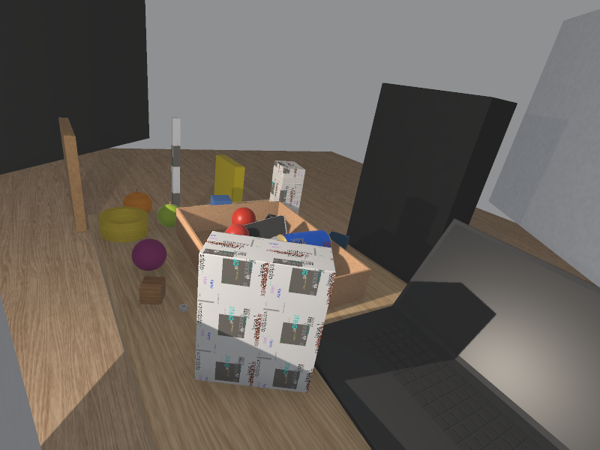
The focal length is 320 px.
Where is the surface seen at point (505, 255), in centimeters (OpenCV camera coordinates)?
(36.3, 5.3, 56.9)

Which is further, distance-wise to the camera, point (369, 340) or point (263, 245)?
point (369, 340)

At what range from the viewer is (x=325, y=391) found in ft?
1.572

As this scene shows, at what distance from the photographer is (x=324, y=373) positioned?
49.4 cm

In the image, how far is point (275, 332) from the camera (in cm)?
42.6

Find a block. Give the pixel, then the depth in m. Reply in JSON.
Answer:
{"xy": [152, 290], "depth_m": 0.577}

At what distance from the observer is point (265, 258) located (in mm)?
391

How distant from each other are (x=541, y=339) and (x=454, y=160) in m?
1.763

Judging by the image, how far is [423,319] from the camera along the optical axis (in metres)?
0.628

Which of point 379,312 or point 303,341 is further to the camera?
point 379,312

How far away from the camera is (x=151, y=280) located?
0.595 metres

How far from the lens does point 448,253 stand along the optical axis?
2.100ft

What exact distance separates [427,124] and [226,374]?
84.33 inches

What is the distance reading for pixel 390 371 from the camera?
0.516 meters

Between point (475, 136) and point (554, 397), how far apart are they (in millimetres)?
1792

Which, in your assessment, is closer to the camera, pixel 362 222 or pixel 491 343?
pixel 491 343

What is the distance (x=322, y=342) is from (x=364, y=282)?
0.602 ft

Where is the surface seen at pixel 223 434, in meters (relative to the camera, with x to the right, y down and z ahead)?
(-0.095, 0.259, 0.399)

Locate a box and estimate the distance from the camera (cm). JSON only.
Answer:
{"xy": [287, 184], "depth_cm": 97.4}
